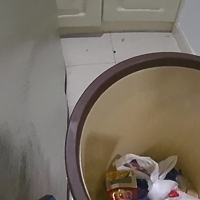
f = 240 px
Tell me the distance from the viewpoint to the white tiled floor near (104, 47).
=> The camera is 1.072m from the white tiled floor near (104, 47).
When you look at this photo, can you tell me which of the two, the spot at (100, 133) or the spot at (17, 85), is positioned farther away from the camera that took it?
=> Farther: the spot at (17, 85)
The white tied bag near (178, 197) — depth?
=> About 0.354m from the camera.
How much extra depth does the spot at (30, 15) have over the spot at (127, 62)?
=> 0.205m, approximately.
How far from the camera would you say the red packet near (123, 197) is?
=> It's 0.377m away.
